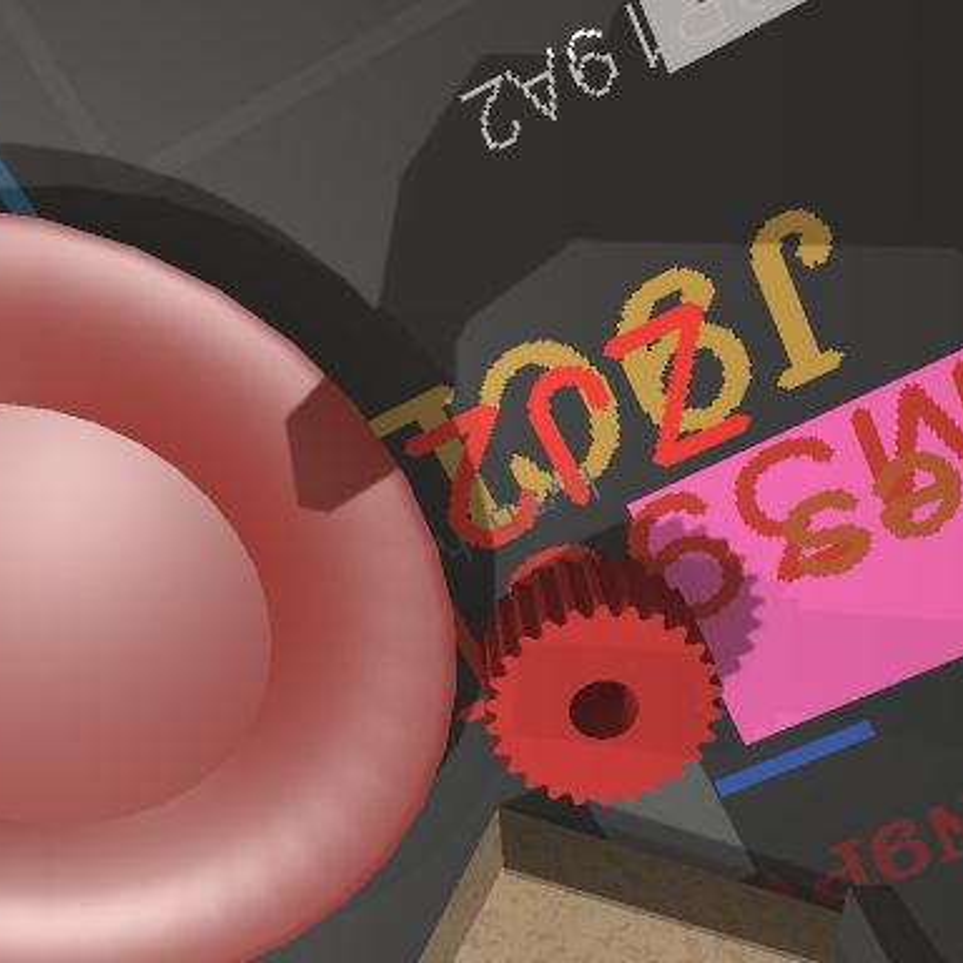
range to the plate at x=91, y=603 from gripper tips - 11.0 cm.
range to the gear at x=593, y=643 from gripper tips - 7.7 cm.
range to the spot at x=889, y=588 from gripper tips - 13.3 cm.
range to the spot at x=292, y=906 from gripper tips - 10.6 cm.
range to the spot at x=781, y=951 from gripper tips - 13.2 cm.
